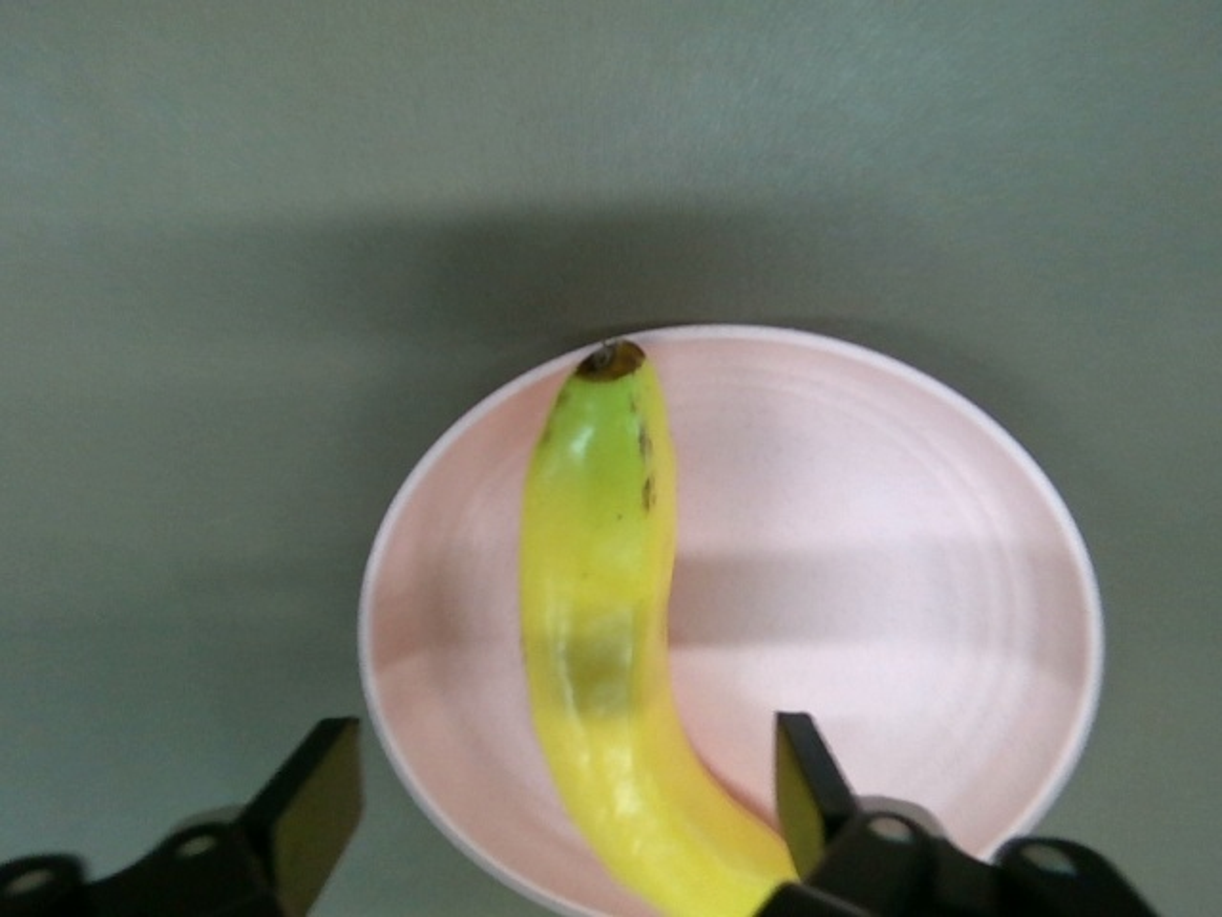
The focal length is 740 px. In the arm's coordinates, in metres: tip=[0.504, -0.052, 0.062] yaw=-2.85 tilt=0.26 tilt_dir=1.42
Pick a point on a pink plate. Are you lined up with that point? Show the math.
Pink plate: pixel (884, 577)
Where the gripper would land: (582, 663)
Offset right in the image ≈ 0.083 m
Offset up in the image ≈ 0.008 m
Image right, in the arm's axes = (cos(yaw), sin(yaw)) = (cos(-2.85), sin(-2.85)) = (-0.958, -0.287)
Image up, in the arm's axes = (-sin(yaw), cos(yaw)) = (0.287, -0.958)
Move = offset right × image right + offset up × image up = 0.083 × (-0.958, -0.287) + 0.008 × (0.287, -0.958) = (-0.077, -0.031) m
New position = tip + move = (0.504, -0.052) + (-0.077, -0.031) = (0.427, -0.083) m
Length of the move = √((-0.077)² + (-0.031)²) = 0.083 m
Lined up (within 0.02 m)? 0.083 ≥ 0.02, so no
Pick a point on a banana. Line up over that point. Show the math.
Banana: pixel (673, 835)
Where the gripper would land: (582, 663)
Offset right in the image ≈ 0.023 m
Offset up in the image ≈ -0.061 m
Image right, in the arm's axes = (cos(yaw), sin(yaw)) = (cos(-2.85), sin(-2.85)) = (-0.958, -0.287)
Image up, in the arm's axes = (-sin(yaw), cos(yaw)) = (0.287, -0.958)
Move = offset right × image right + offset up × image up = 0.023 × (-0.958, -0.287) + (-0.061) × (0.287, -0.958) = (-0.040, 0.052) m
New position = tip + move = (0.504, -0.052) + (-0.040, 0.052) = (0.464, 0.000) m
Length of the move = √((-0.040)² + 0.052²) = 0.066 m
Lined up before the move (within 0.02 m)? 0.066 ≥ 0.02, so no
